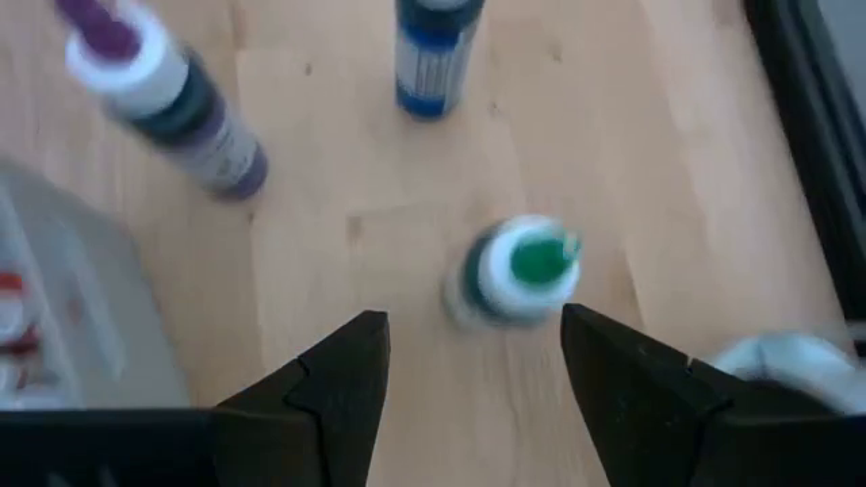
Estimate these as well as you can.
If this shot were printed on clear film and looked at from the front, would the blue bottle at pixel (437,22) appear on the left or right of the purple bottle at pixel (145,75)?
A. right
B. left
A.
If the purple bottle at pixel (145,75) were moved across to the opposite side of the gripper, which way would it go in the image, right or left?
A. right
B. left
A.
